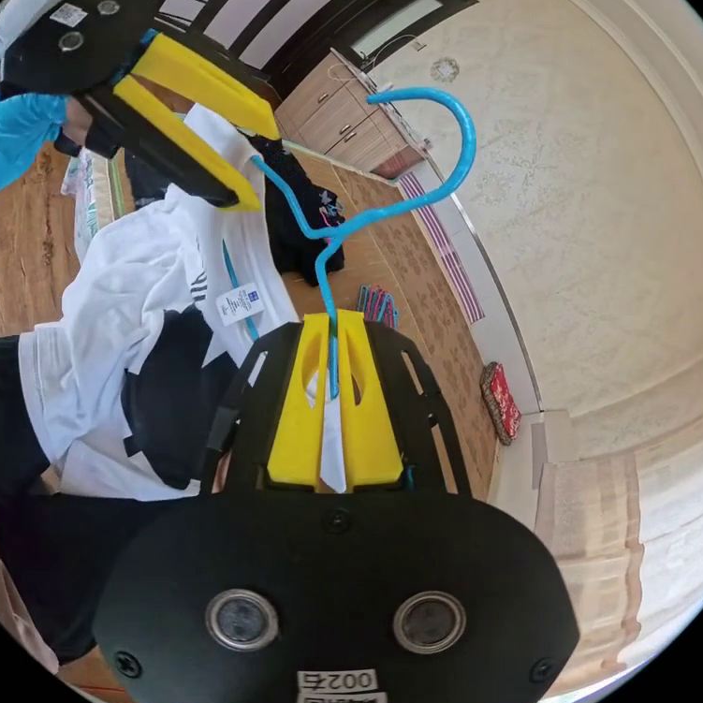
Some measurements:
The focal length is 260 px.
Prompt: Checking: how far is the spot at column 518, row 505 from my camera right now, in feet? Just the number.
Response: 4.9

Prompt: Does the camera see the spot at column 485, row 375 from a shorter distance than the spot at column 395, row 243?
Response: No.

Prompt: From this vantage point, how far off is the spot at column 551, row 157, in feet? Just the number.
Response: 4.6

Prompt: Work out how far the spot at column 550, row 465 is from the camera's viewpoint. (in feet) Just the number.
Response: 5.4

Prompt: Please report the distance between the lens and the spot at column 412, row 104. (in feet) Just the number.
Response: 5.6

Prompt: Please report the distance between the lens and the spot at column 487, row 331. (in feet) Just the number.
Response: 7.4

